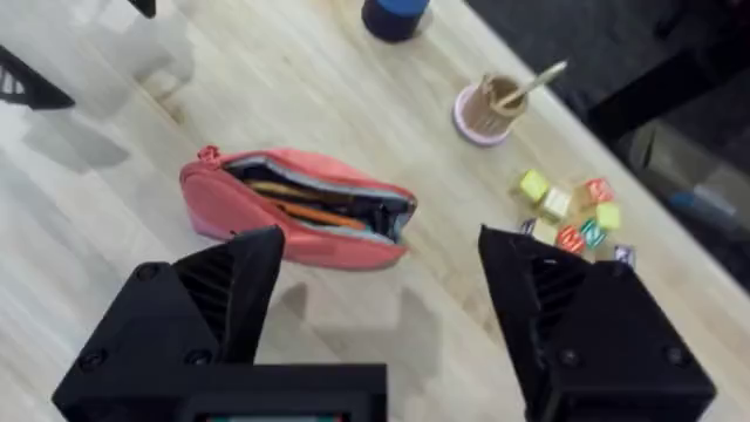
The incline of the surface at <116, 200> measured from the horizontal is 0 deg.
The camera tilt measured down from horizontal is 71 deg.
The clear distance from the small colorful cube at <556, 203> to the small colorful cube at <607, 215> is 37 millimeters.
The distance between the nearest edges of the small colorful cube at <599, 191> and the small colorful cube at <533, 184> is 54 millimeters.
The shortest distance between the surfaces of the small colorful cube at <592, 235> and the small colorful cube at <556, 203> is 26 millimeters.
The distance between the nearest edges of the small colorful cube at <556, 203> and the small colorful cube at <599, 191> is 30 millimeters.
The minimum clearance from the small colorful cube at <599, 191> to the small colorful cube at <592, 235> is 22 millimeters.
